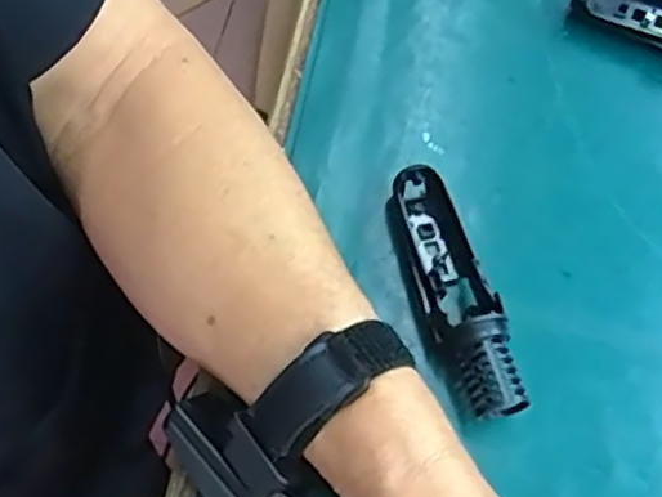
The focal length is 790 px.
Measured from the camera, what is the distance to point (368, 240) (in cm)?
40.3

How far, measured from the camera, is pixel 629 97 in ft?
1.433

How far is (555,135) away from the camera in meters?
0.418

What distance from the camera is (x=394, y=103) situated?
16.74 inches

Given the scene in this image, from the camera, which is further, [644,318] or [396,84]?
[396,84]

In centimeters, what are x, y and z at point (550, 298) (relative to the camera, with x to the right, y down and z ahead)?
(10.3, 2.3, 38.0)

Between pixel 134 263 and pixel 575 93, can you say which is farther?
pixel 575 93

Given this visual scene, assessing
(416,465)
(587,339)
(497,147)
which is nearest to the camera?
(416,465)

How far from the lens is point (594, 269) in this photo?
38.6 centimetres

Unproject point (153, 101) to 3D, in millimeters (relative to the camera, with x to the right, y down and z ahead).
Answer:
(-72, -60, 317)

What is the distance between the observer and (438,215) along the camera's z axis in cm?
38.7

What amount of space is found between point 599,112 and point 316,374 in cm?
23.6

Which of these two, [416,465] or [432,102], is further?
[432,102]

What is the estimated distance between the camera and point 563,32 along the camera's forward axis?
451 millimetres

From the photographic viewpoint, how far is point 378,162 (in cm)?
41.5

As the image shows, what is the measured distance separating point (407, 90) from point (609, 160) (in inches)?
4.29

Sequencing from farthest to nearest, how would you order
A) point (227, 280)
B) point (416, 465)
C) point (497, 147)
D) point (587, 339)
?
1. point (497, 147)
2. point (587, 339)
3. point (227, 280)
4. point (416, 465)

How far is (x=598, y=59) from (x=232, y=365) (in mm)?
278

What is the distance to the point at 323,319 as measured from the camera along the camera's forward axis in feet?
0.967

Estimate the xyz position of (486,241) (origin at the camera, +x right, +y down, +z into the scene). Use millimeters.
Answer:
(74, -3, 389)

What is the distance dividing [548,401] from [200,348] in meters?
0.156

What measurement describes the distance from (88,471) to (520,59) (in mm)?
340

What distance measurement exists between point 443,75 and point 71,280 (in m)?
0.226
